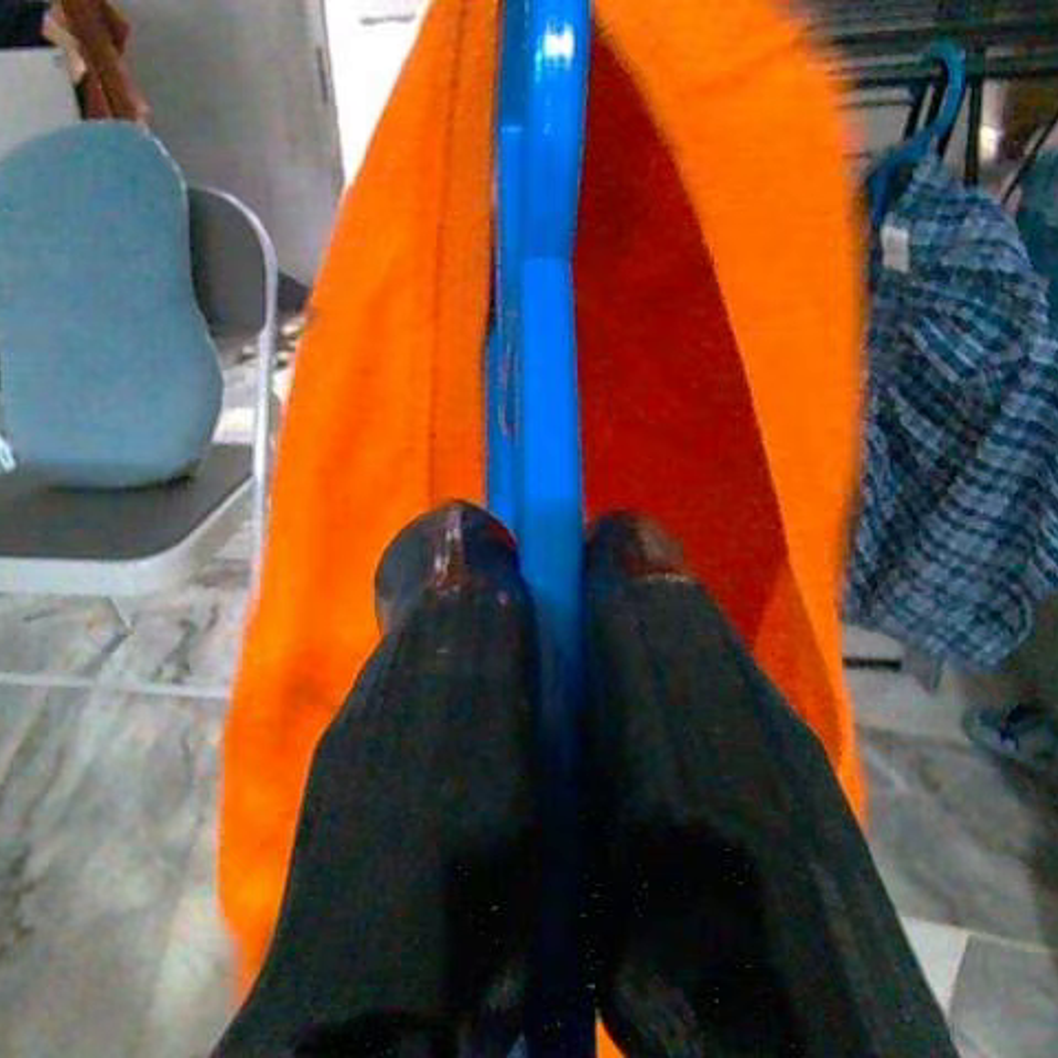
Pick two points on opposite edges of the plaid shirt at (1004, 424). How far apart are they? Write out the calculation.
Physical size ≈ 33.8 cm
Edges: (987, 667), (1018, 236)
Apparent size = √((1018 - 987)² + (667 - 236)²) = 432 px
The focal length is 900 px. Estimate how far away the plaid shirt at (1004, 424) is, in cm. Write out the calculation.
Distance = focal length · physical size / apparent size = 900 · 33.8 / 432 = 70.4 cm
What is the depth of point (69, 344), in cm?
103.4
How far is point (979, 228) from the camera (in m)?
0.651
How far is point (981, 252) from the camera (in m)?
0.651
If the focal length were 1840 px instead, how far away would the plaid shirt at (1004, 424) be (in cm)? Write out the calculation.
Distance = focal length · physical size / apparent size = 1840 · 33.8 / 432 = 144.0 cm
